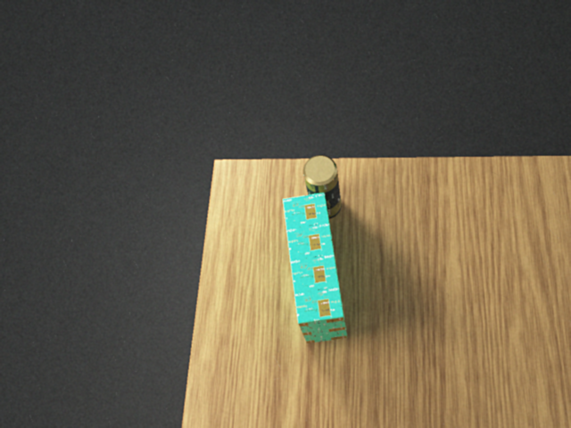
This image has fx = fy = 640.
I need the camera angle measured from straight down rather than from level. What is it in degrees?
About 26 degrees
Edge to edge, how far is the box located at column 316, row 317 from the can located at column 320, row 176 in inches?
About 0.3 in
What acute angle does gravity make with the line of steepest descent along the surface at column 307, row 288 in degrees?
About 90 degrees
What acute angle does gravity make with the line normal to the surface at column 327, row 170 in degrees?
About 0 degrees
